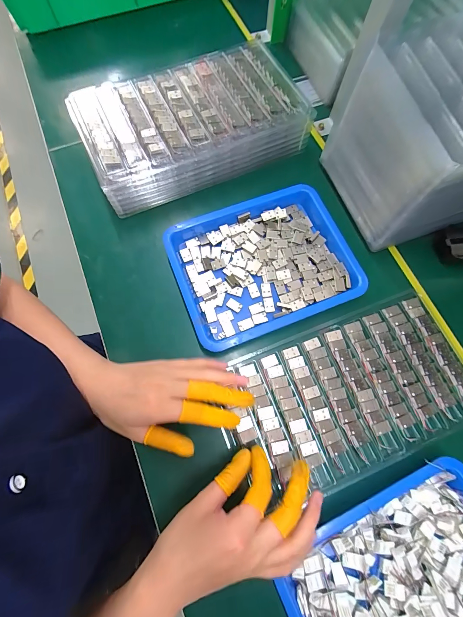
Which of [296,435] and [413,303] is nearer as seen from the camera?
[296,435]

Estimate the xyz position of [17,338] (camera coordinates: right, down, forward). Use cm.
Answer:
(-17.9, 2.5, 23.4)

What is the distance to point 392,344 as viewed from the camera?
13.29 inches

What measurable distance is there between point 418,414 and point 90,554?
34.4 centimetres

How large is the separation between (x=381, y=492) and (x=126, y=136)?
49.5 cm

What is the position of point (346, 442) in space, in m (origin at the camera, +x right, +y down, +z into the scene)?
(0.125, 0.146, 0.305)

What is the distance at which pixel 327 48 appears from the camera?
1.413 feet

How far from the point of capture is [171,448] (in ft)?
0.881

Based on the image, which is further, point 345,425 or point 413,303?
point 413,303

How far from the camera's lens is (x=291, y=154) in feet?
1.378

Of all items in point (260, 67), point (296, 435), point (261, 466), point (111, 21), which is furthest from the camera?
point (111, 21)

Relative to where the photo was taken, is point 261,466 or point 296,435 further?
point 296,435

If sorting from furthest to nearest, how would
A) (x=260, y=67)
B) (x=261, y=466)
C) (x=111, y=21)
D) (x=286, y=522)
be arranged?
(x=111, y=21)
(x=260, y=67)
(x=261, y=466)
(x=286, y=522)

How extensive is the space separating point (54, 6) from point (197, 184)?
1.533 feet

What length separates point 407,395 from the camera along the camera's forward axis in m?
0.320

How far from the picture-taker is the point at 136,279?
14.34 inches

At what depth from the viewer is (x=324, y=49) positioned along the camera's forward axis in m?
0.434

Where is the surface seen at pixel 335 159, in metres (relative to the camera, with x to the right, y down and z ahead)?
(0.147, -0.211, 0.394)

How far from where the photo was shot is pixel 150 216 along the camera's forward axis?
0.405 meters

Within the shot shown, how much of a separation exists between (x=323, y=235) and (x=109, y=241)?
0.955 feet

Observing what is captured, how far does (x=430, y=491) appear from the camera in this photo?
28.4 cm

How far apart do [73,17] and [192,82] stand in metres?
0.364

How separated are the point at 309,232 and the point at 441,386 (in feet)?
0.799
